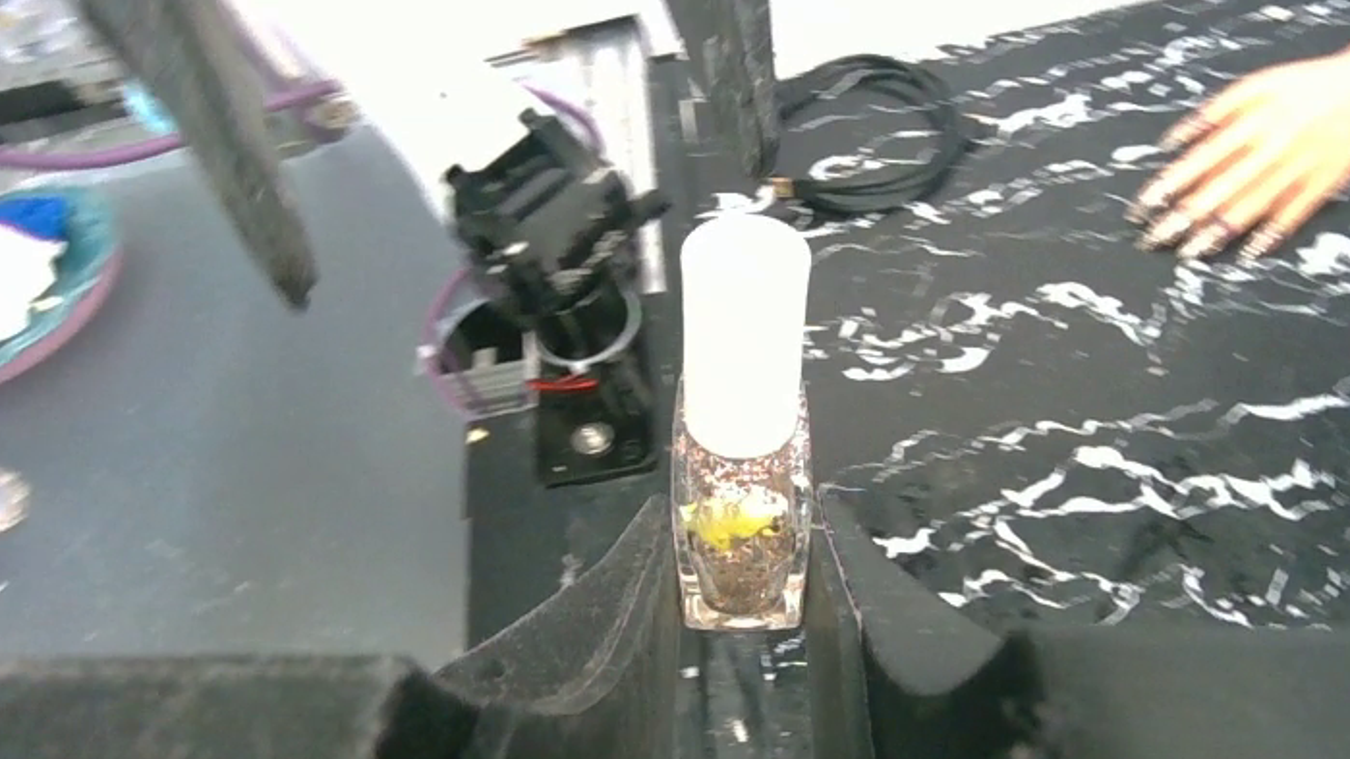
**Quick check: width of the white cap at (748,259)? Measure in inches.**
0.6 in

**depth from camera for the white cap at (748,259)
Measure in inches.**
3.8 in

